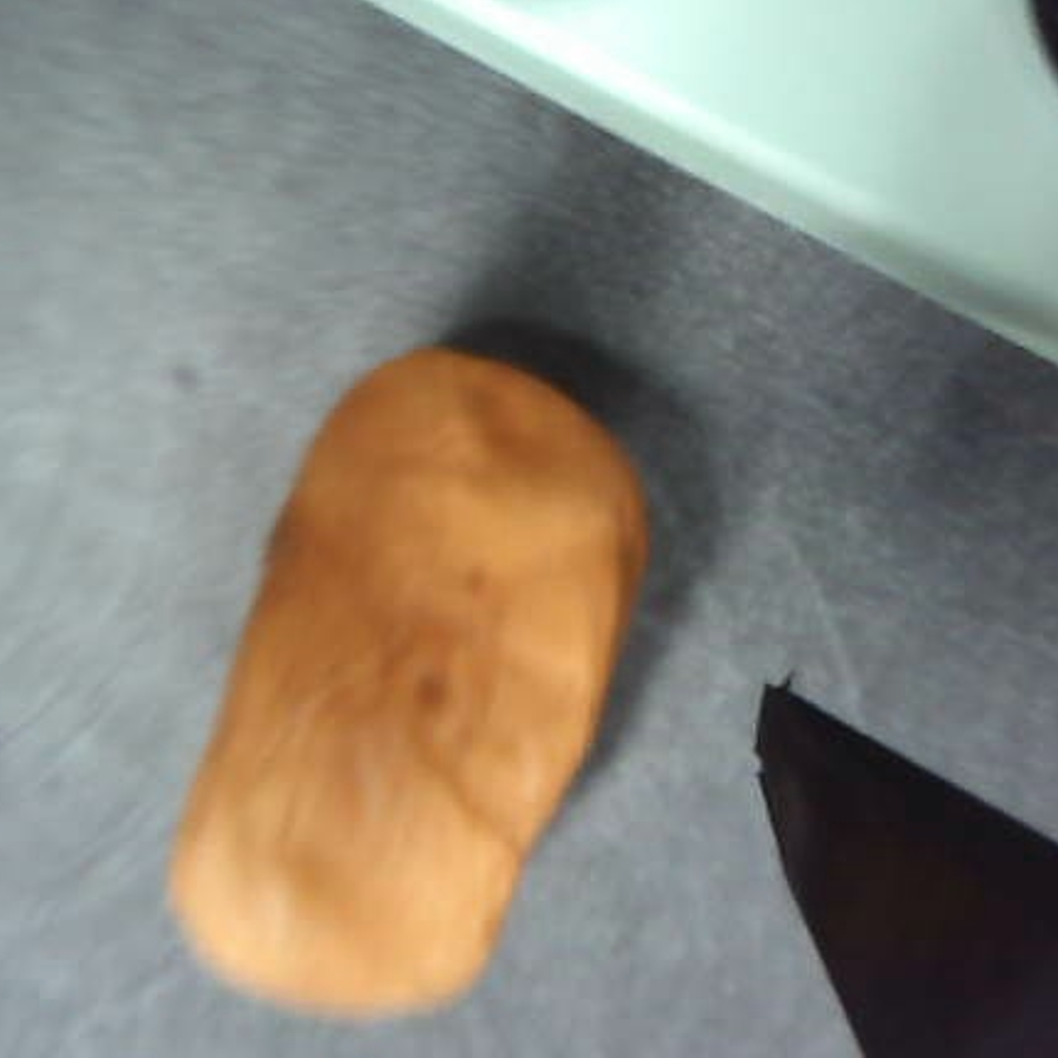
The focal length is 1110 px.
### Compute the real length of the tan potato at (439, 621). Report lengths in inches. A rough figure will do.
3 inches

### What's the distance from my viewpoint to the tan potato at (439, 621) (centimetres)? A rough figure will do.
13 centimetres

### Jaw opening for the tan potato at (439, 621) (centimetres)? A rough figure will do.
5 centimetres

